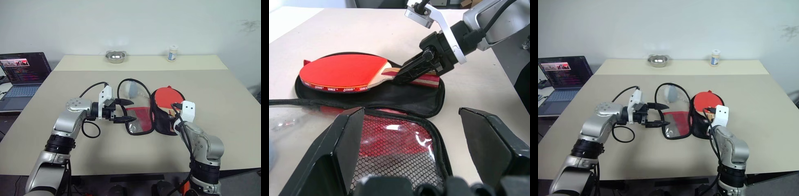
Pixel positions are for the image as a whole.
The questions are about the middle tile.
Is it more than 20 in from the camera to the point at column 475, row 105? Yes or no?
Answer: No.
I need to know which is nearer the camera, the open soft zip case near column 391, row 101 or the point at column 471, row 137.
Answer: point at column 471, row 137
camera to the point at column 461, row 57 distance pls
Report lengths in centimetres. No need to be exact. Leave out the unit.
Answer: 22
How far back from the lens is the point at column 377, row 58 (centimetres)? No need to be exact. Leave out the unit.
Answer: 31
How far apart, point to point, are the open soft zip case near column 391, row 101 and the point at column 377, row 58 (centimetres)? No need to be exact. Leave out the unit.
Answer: 11
